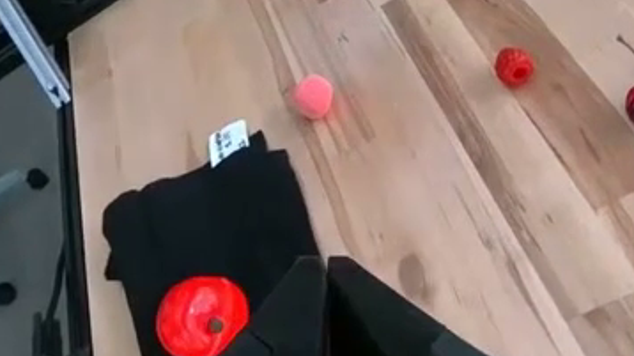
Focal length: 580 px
Prompt: Guess how far point 20,213 is from the lens. Use metres. Digits only.
Response: 1.793

Prompt: Guess how far point 482,41 is from the lens. Use metres. Digits only.
Response: 0.419

Prompt: Guess how far point 567,34 is from the lens. Use metres. Digits only.
Response: 0.395

Prompt: Guess how far point 510,339 is from the lens. Use metres. Digits only.
Response: 0.325

Prompt: Guess how far point 32,282 is from the lens. Use metres. Digits only.
Response: 1.633

